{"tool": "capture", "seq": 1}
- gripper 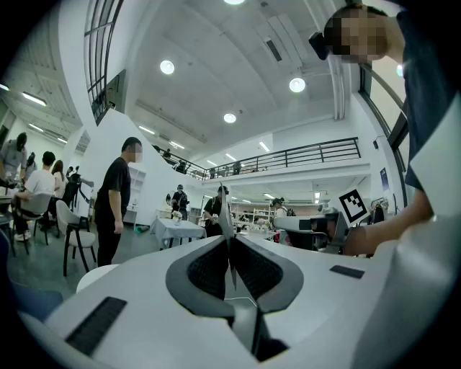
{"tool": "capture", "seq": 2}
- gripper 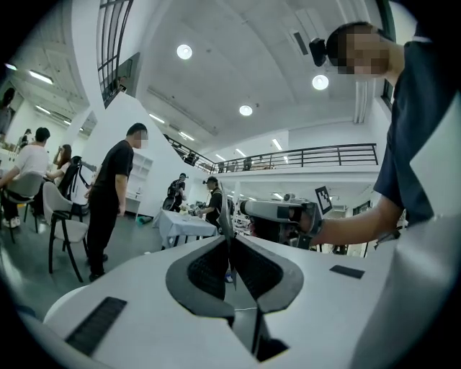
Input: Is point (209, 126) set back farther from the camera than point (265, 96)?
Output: Yep
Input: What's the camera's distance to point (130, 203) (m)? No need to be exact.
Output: The range from the camera to point (130, 203) is 2.9 m.
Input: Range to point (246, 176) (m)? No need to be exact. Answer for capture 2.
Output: The distance between the lens and point (246, 176) is 5.5 m.
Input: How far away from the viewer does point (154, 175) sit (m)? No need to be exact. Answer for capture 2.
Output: The range from the camera to point (154, 175) is 3.6 m.
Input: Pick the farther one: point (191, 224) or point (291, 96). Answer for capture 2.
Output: Of point (191, 224) and point (291, 96), the more remote from the camera is point (291, 96).
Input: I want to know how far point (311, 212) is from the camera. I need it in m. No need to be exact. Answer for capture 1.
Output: The scene depth at point (311, 212) is 6.8 m.
